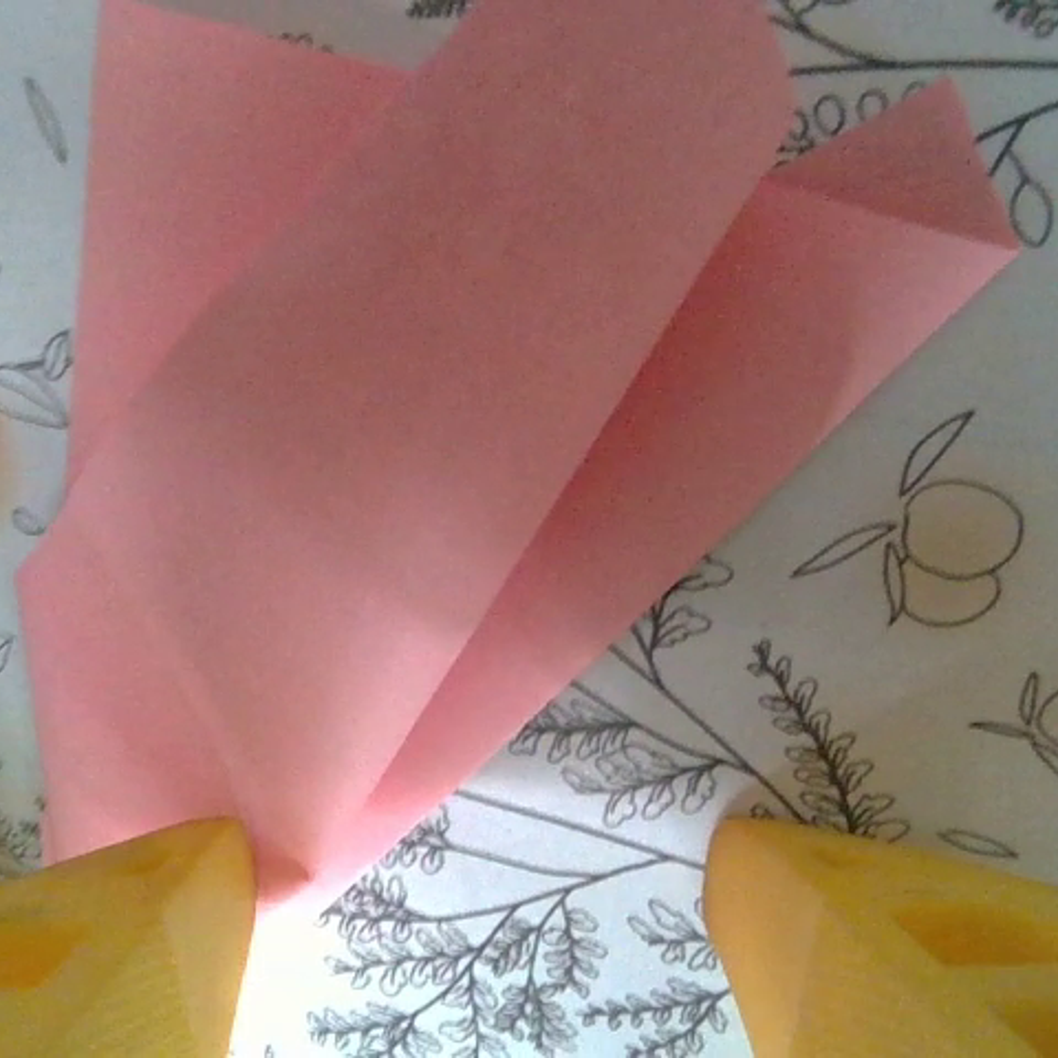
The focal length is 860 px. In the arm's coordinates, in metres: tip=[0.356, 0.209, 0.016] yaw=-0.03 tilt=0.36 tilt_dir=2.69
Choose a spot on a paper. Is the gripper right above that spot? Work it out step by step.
Paper: pixel (488, 287)
Where the gripper would land: (508, 826)
Offset right in the image: about 0.000 m
Offset up in the image: about 0.059 m
Image right, in the arm's axes = (cos(yaw), sin(yaw)) = (cos(-0.03), sin(-0.03)) = (1.000, -0.030)
Image up, in the arm's axes = (-sin(yaw), cos(yaw)) = (0.030, 1.000)
Move = offset right * image right + offset up * image up = 0.000 * (1.000, -0.030) + 0.059 * (0.030, 1.000) = (0.002, 0.059) m
New position = tip + move = (0.356, 0.209) + (0.002, 0.059) = (0.358, 0.268) m
Distance to move = sqrt(0.002^2 + 0.059^2) = 0.059 m
Lined up (within 0.02 m)? 0.059 >= 0.02, so no
